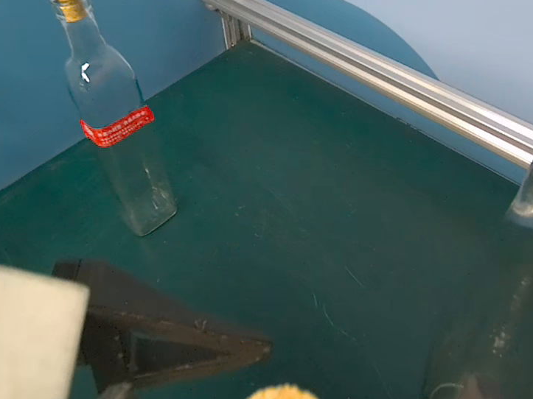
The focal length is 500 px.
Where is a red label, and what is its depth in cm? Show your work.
Position in the image: (141, 116)
Opposite edges: (86, 136), (153, 120)
Apparent span = √((153 − 86)² + (136 − 120)²) = 69 px
Physical span ≈ 6.4 cm
Distance from the camera = focal length × physical span / apparent span = 500 × 6.4 / 69 = 46.4 cm
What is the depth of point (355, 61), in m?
0.65
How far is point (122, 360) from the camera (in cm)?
19.9
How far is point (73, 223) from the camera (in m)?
0.58
